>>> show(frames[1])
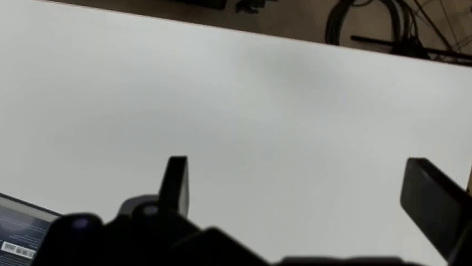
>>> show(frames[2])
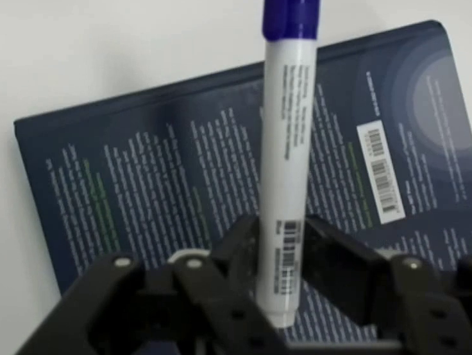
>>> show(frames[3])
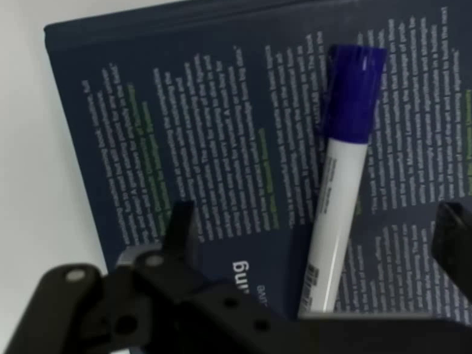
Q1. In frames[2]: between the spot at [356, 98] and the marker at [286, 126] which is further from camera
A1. the spot at [356, 98]

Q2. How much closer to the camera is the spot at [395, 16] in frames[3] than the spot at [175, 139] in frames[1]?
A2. 47.7 cm

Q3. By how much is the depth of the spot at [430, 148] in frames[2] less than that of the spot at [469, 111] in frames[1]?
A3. 46.8 cm

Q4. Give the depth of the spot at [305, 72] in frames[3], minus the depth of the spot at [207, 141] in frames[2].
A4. -6.3 cm

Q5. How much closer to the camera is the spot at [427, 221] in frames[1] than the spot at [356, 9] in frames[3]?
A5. 2.7 cm

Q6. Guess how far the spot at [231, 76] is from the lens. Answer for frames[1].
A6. 64.6 cm

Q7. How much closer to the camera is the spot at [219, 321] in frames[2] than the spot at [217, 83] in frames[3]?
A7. 8.3 cm

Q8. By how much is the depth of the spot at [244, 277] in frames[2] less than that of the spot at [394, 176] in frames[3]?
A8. 7.2 cm

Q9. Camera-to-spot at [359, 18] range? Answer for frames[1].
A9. 148.1 cm

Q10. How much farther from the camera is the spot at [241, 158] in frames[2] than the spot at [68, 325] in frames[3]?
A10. 15.4 cm

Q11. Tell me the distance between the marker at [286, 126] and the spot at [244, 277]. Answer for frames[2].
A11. 5.2 cm

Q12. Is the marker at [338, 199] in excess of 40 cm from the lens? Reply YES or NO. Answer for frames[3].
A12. NO

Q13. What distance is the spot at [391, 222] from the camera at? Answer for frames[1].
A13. 75.7 cm

